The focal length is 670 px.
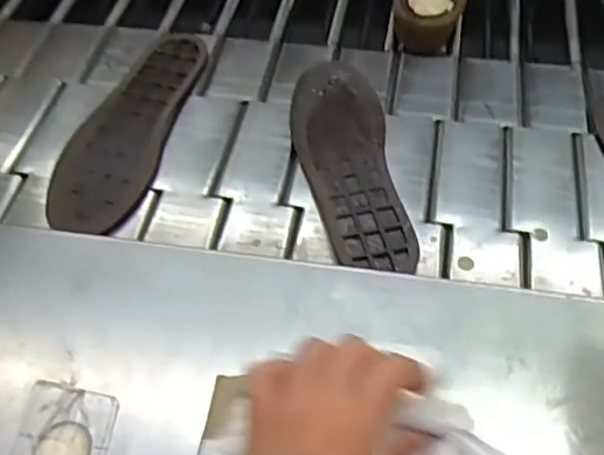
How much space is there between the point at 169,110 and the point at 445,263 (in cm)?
31.3

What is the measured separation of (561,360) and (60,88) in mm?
554

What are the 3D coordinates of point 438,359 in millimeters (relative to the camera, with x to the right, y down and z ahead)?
(92, 89, 447)

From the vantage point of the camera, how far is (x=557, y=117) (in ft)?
2.112

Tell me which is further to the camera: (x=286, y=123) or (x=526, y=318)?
(x=286, y=123)

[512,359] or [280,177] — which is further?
[280,177]

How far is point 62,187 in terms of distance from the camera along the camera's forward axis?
1.984 ft

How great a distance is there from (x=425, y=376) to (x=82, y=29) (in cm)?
60.1

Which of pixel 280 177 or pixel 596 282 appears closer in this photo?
pixel 596 282

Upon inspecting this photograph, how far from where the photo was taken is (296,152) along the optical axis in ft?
2.058

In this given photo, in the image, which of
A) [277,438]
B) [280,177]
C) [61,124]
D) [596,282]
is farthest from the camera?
[61,124]

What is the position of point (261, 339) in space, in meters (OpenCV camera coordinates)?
(-0.028, 0.077, 0.459)

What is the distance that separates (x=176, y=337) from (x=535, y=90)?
43.7 cm

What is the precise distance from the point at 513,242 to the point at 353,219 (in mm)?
135

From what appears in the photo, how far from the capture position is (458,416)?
0.349m

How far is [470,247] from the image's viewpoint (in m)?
0.555

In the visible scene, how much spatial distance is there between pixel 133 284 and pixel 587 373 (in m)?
0.326

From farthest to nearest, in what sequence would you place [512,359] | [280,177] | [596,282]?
[280,177], [596,282], [512,359]

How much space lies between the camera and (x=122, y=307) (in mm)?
492

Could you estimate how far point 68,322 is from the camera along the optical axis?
0.484m

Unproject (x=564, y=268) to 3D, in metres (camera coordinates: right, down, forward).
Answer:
(0.212, 0.033, 0.535)

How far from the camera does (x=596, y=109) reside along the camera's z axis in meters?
0.640

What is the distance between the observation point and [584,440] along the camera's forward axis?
0.414 m
